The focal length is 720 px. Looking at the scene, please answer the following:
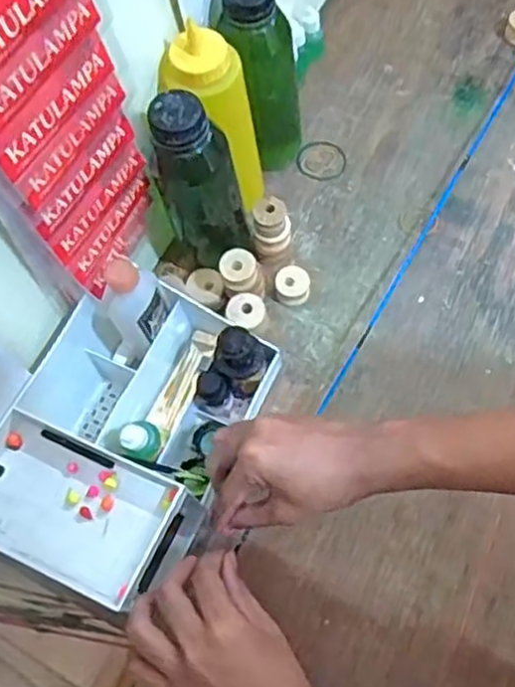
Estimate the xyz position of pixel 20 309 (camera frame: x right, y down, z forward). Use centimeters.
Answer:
(-16.8, -2.4, 52.9)

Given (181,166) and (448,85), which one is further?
(448,85)

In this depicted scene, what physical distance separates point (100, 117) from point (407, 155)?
352mm

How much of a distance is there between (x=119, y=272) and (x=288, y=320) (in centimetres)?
17.5

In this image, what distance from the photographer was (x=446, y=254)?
659 millimetres

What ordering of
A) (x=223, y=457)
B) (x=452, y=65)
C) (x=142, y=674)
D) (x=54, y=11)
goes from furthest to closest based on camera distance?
(x=452, y=65), (x=223, y=457), (x=142, y=674), (x=54, y=11)

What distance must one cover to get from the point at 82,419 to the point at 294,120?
1.116ft

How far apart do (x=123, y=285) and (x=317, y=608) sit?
28.5 cm

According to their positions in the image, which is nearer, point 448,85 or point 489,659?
point 489,659

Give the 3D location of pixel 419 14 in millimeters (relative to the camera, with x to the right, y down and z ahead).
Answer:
(178, -362, 774)

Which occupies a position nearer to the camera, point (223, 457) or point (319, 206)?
point (223, 457)

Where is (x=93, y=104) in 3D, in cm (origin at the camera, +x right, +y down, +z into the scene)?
(-10.0, -14.7, 45.1)

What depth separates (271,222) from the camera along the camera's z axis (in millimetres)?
614

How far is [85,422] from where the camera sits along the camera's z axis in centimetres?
62.4

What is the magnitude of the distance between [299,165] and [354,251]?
11.0 cm

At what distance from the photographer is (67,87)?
0.422 meters

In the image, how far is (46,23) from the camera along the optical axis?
1.255ft

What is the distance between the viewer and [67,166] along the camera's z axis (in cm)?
45.3

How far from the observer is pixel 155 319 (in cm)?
58.3

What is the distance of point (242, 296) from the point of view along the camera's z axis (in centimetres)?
61.4

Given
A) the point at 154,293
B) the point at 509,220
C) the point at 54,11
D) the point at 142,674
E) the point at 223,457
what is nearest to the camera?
the point at 54,11

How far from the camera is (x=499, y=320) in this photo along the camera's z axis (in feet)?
2.073

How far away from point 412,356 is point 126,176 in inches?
11.08
